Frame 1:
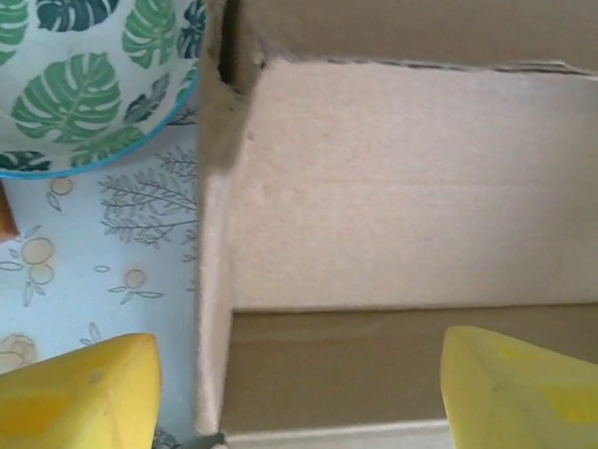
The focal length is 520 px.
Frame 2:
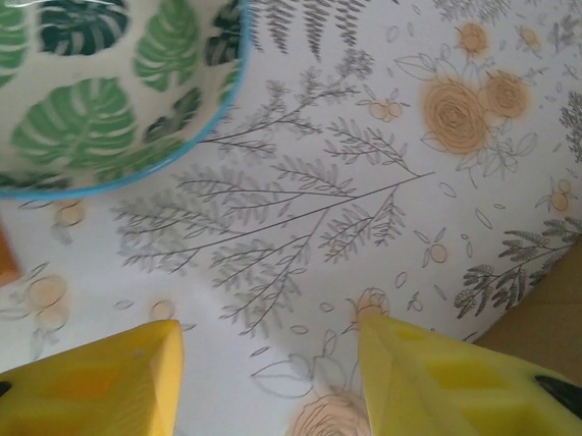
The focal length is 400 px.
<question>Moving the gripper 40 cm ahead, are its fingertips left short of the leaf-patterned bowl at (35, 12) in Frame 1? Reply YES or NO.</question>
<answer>NO</answer>
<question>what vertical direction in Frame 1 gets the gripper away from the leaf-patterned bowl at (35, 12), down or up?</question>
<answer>down</answer>
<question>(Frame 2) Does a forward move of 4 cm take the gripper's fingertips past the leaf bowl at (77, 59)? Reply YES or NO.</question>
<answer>NO</answer>
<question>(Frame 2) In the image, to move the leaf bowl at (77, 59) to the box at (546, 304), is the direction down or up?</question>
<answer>down</answer>
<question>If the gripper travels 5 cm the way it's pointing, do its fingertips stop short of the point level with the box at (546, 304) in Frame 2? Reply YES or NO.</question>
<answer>YES</answer>
